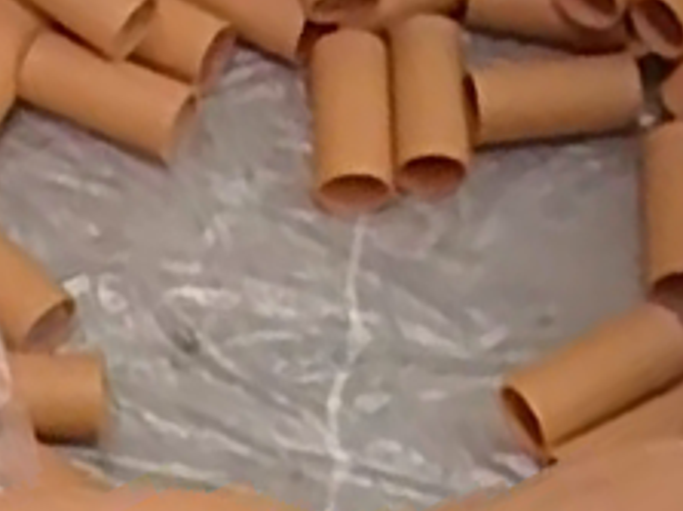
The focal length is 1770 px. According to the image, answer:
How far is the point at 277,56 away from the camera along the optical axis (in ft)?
1.591

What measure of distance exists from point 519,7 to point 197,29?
0.295ft

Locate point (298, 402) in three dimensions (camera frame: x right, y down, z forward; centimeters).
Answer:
(-1.1, 3.7, 44.0)

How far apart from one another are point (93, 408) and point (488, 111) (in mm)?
136

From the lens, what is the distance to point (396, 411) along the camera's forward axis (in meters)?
0.442

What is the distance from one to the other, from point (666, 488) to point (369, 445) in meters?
0.139

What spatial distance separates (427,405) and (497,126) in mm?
83

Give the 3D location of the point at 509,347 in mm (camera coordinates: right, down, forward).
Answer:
(43, 24, 452)

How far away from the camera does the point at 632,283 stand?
1.504ft

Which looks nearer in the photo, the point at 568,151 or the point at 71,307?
the point at 71,307

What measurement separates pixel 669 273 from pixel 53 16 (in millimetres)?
174

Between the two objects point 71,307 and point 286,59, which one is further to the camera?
point 286,59

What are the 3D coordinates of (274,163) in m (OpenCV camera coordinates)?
(-0.018, -0.025, 0.477)

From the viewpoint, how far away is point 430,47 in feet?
1.564

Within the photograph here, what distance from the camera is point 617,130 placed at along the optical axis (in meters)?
0.485

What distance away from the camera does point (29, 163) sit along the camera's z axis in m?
0.473

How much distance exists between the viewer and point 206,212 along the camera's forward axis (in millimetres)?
468

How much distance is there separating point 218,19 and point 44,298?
99 millimetres

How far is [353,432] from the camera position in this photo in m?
0.439

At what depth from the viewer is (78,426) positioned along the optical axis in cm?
41.7
